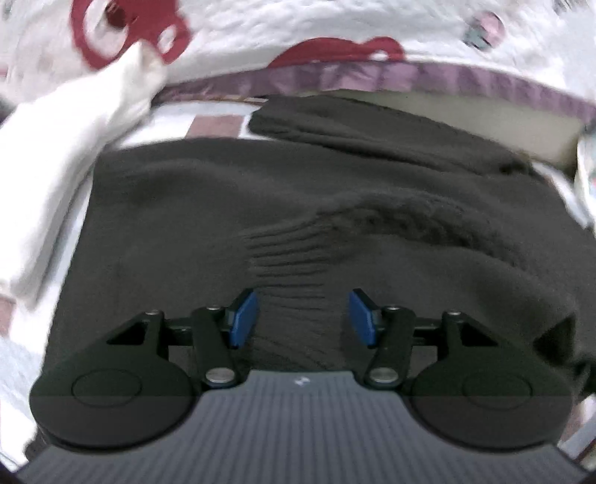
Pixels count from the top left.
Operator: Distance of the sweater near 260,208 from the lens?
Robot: Around 9.3 inches.
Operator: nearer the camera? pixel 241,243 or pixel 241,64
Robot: Pixel 241,243.
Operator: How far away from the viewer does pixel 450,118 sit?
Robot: Around 15.5 inches.
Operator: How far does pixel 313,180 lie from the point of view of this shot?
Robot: Around 10.5 inches.
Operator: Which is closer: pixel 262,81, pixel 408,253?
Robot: Pixel 408,253.
